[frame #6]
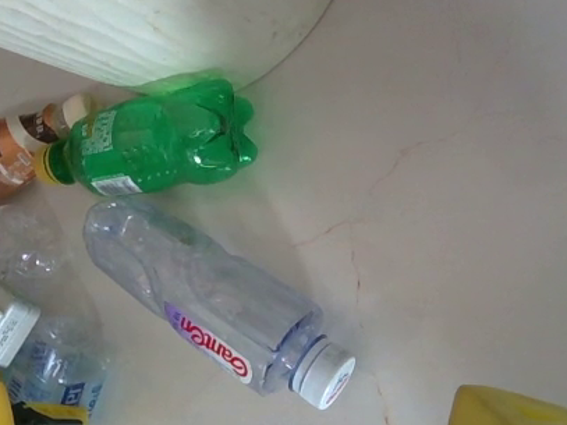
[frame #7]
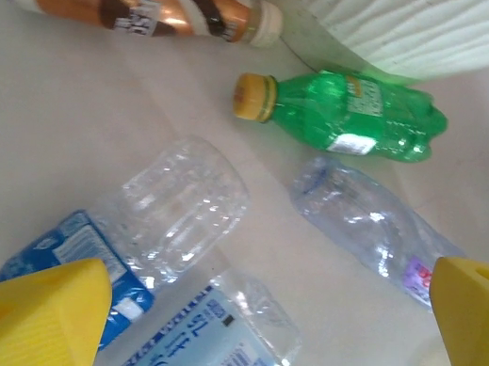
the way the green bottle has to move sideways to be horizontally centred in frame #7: left.
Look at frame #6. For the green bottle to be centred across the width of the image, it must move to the right.
